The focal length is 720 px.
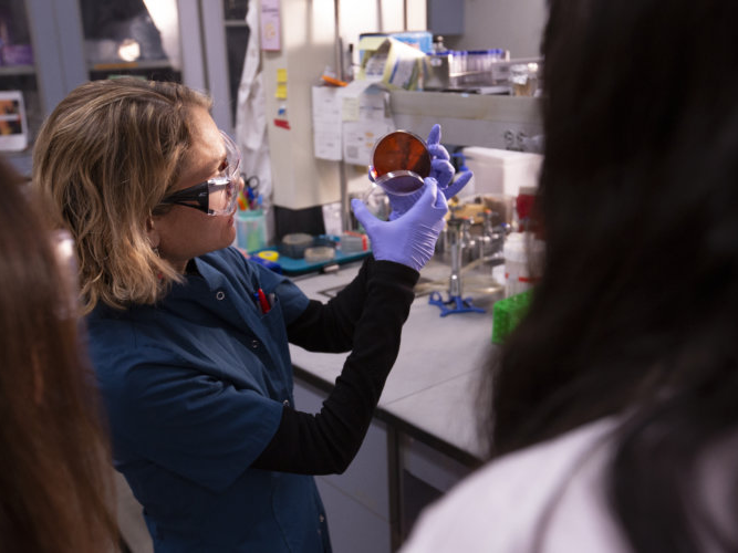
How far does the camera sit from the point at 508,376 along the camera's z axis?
57 cm

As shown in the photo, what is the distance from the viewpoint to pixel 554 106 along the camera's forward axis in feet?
1.69

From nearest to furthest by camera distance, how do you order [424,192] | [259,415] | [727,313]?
1. [727,313]
2. [259,415]
3. [424,192]

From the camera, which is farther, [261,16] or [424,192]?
[261,16]

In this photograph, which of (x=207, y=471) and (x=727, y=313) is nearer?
(x=727, y=313)

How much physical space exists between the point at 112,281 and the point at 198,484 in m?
0.38

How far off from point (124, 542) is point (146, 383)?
137 cm

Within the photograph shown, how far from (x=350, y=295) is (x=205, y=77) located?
2.19m

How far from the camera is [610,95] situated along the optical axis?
0.47m

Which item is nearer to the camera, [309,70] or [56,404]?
[56,404]

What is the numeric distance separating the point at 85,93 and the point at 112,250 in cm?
28

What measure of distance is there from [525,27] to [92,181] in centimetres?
248

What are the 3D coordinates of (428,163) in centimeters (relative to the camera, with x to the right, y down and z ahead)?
(13, -25, 156)

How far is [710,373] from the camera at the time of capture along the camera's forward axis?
0.43 meters

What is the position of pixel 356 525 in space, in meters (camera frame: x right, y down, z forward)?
(-0.03, 0.67, 1.92)

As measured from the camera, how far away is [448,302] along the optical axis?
231 centimetres

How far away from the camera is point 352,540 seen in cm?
195

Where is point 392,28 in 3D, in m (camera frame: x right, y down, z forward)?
(0.09, -1.00, 2.89)

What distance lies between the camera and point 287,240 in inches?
107

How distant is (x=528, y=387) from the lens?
55 cm

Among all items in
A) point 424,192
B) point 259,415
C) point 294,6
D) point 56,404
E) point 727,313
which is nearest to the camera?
point 727,313

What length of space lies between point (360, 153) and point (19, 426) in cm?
208

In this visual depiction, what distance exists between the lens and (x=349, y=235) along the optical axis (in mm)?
2777
